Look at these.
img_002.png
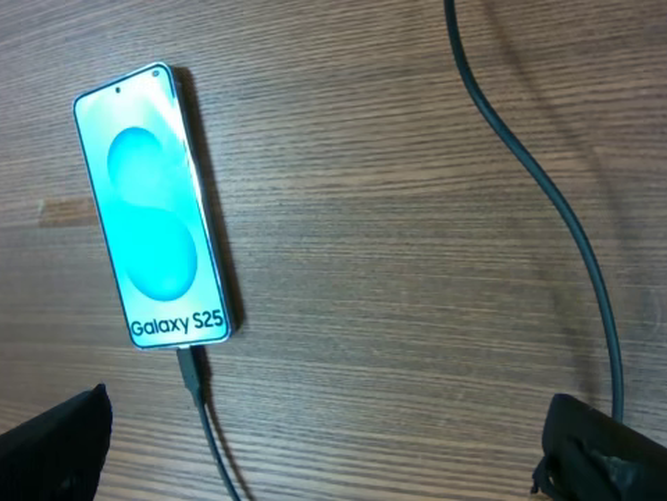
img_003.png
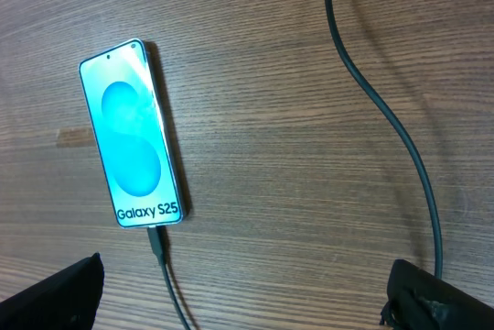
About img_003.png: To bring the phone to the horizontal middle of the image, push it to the right.
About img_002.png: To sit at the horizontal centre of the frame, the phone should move right.
